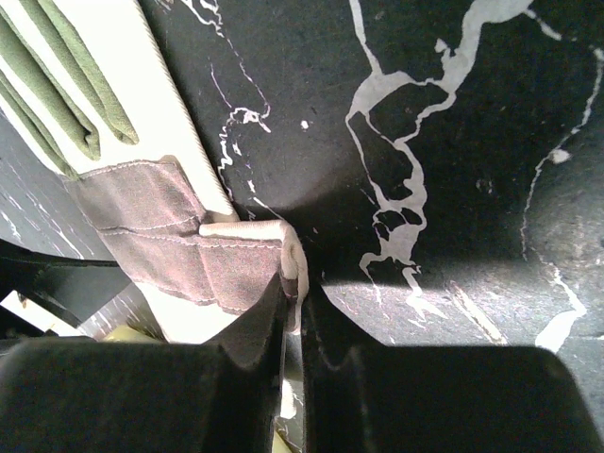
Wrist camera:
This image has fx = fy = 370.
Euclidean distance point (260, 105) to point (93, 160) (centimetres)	10.4
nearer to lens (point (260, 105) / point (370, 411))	point (370, 411)
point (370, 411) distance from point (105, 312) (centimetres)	47.0
